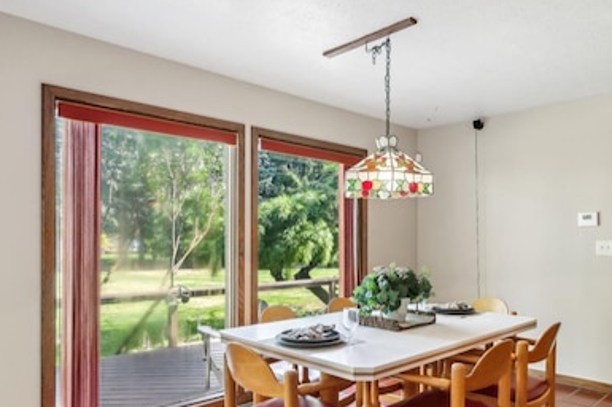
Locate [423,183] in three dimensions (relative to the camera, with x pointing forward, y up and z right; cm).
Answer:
(272, 11, 67)

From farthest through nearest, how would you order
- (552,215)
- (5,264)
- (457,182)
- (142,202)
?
(457,182)
(552,215)
(142,202)
(5,264)

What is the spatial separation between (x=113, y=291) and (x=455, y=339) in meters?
2.25

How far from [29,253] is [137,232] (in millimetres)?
703

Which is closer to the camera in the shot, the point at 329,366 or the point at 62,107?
the point at 329,366

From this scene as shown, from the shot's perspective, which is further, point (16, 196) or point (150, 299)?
point (150, 299)

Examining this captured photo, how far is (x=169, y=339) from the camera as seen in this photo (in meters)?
3.63

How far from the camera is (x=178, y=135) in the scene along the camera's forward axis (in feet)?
11.7

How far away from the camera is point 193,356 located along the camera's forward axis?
156 inches

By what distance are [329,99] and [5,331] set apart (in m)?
2.91

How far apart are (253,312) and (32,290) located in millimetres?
1509

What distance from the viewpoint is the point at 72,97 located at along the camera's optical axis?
306cm

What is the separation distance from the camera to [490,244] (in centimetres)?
459

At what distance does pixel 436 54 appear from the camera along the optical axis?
3192 millimetres

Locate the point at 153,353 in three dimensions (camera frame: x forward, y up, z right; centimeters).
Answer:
(365, -113, -113)

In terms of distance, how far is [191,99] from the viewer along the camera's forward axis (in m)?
3.59

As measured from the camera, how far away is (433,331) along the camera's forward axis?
2529 millimetres

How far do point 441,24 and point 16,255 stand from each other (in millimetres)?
2684

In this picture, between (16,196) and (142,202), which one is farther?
(142,202)

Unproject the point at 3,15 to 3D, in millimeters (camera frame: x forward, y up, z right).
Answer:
(2867, 1005, -1621)

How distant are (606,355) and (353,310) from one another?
2508 millimetres

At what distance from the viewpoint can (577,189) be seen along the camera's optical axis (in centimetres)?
403

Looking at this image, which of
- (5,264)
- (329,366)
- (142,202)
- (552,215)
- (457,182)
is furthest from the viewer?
(457,182)
